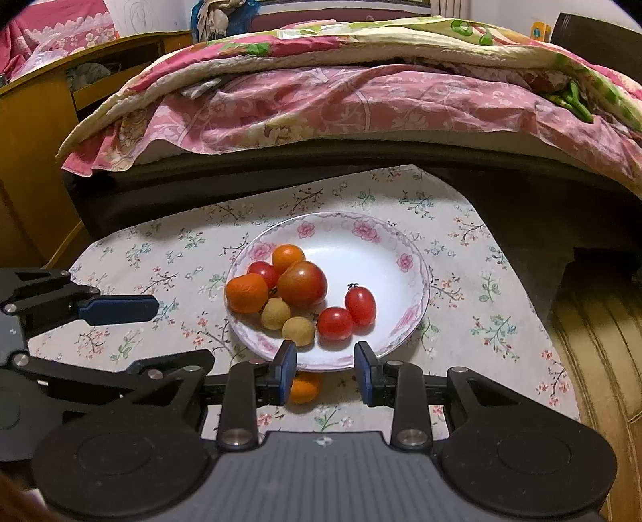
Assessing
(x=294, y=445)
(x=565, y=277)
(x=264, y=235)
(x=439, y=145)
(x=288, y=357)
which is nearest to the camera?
(x=294, y=445)

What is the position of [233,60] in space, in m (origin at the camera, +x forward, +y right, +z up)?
(0.299, -0.121, 0.284)

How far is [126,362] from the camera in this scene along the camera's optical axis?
24.8 centimetres

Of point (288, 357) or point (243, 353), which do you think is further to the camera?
point (243, 353)

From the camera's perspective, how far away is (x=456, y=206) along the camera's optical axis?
0.374 m

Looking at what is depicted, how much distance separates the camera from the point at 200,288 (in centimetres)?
31.0

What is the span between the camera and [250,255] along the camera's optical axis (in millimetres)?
298

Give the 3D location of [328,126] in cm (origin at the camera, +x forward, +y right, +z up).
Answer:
(33.9, 0.3, 19.0)

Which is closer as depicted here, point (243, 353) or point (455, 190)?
point (243, 353)

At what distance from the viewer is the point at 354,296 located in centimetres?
25.3

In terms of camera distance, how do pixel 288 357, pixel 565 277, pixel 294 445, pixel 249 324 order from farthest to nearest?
1. pixel 565 277
2. pixel 249 324
3. pixel 288 357
4. pixel 294 445

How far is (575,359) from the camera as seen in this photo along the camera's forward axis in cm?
49.5

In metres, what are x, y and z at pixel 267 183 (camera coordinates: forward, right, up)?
(0.389, -0.080, 0.130)

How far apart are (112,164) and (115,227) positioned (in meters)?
0.125

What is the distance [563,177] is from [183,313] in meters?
0.606

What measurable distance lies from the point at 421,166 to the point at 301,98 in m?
0.185

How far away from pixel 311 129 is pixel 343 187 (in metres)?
0.090

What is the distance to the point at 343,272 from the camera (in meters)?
0.302

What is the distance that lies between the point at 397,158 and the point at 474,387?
14.09 inches

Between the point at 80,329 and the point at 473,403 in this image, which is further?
the point at 80,329

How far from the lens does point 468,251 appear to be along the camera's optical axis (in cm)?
31.7

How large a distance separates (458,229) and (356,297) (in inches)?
7.23

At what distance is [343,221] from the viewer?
324 millimetres
